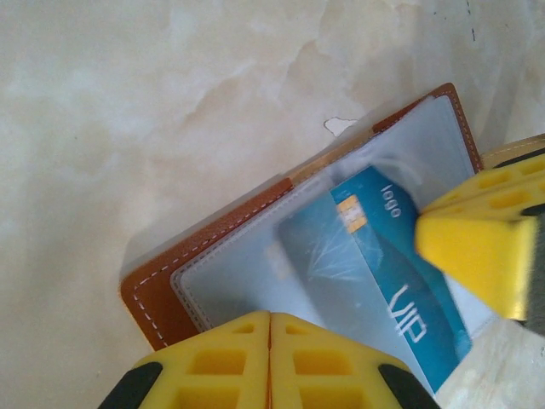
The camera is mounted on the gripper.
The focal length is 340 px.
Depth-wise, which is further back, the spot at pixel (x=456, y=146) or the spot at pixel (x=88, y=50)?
The spot at pixel (x=456, y=146).
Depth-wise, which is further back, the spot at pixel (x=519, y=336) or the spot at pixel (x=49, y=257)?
The spot at pixel (x=519, y=336).
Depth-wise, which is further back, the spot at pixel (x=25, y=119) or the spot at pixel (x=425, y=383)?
The spot at pixel (x=425, y=383).
